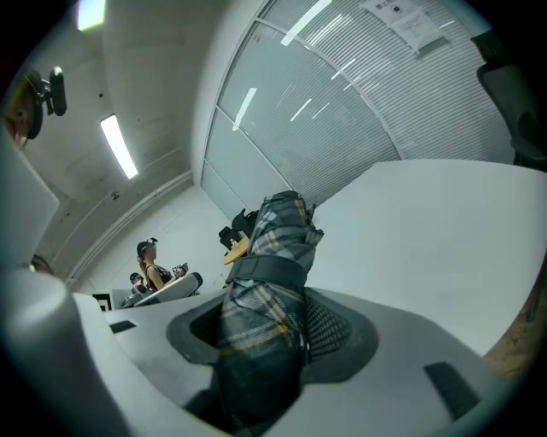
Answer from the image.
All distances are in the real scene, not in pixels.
the spot at pixel [181, 177] / the spot at pixel [387, 276] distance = 10 ft
the spot at pixel [232, 115] camera distance = 4 ft
the spot at pixel [160, 263]–the spot at pixel [214, 256] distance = 4 ft
the spot at pixel [160, 263] camera distance = 7 ft
